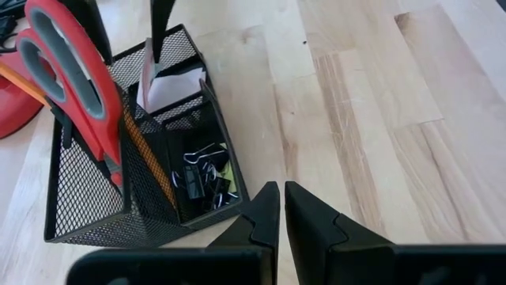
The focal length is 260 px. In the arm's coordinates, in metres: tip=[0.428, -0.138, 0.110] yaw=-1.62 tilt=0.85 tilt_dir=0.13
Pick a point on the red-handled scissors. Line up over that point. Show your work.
Red-handled scissors: pixel (55, 39)
Spot straight below the gripper: (296, 232)
Gap right in the picture ≈ -0.113 m
Gap up in the picture ≈ 0.081 m
Picture right, in the arm's axes = (cos(yaw), sin(yaw)) = (cos(-1.62), sin(-1.62)) = (-0.049, -0.999)
Picture up, in the arm's axes = (-sin(yaw), cos(yaw)) = (0.999, -0.049)
Move = gap right × picture right + gap up × picture up = -0.113 × (-0.049, -0.999) + 0.081 × (0.999, -0.049) = (0.086, 0.109) m
Goal = tip + move = (0.428, -0.138) + (0.086, 0.109) = (0.514, -0.029) m
Length of the move = √(0.086² + 0.109²) = 0.139 m
Lined up before the move (within 0.02 m)? 0.139 ≥ 0.02, so no
